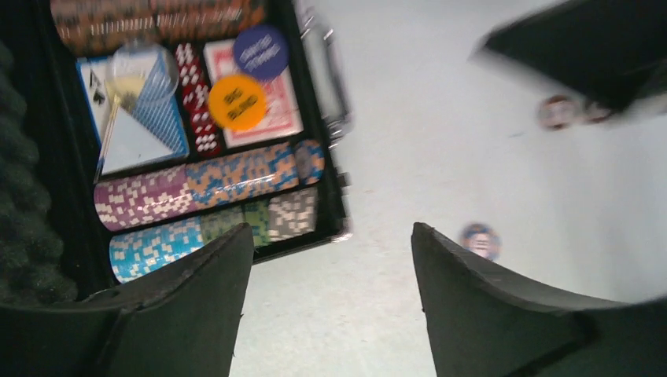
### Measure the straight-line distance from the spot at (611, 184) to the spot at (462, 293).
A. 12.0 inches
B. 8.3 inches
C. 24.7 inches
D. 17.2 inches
D

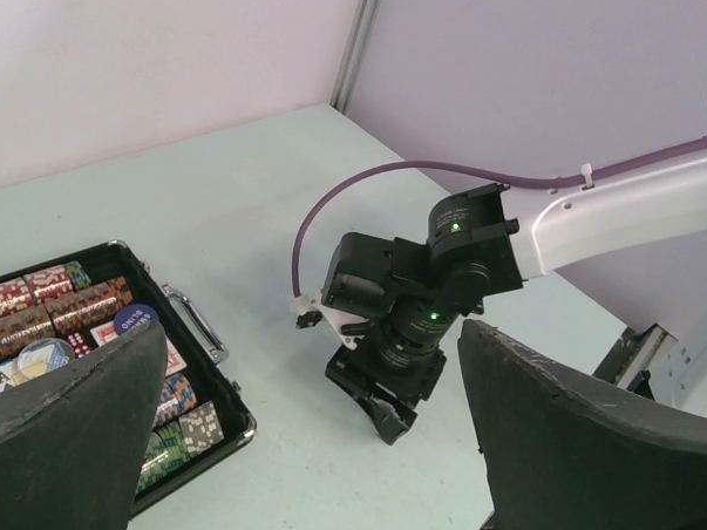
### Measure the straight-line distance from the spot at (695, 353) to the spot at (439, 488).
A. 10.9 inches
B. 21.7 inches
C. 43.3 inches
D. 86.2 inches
A

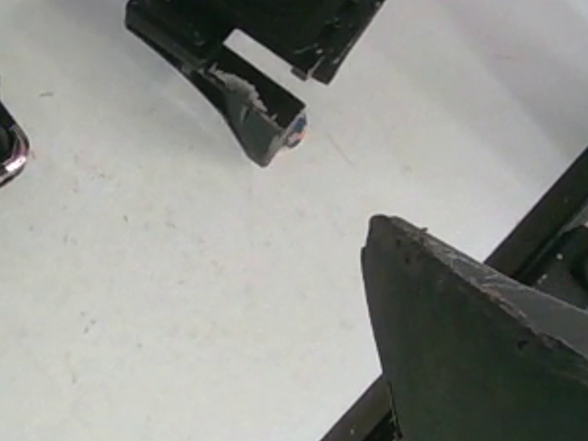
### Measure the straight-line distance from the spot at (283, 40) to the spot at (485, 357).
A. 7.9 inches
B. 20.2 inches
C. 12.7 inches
C

